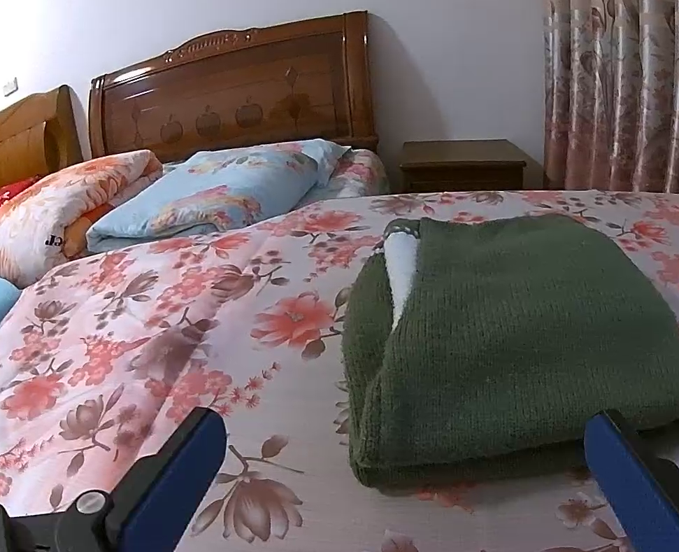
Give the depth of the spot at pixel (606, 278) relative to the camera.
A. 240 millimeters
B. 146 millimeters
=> A
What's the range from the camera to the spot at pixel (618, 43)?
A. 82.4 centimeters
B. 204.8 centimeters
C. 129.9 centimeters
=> A
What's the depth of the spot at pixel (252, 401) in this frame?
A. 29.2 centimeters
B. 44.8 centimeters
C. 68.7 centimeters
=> A
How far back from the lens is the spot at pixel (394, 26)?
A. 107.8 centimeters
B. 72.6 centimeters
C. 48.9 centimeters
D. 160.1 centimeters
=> D
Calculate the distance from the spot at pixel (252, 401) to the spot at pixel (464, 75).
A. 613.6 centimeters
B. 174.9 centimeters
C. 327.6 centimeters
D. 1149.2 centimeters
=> B
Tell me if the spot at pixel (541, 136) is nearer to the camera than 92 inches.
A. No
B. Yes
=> B
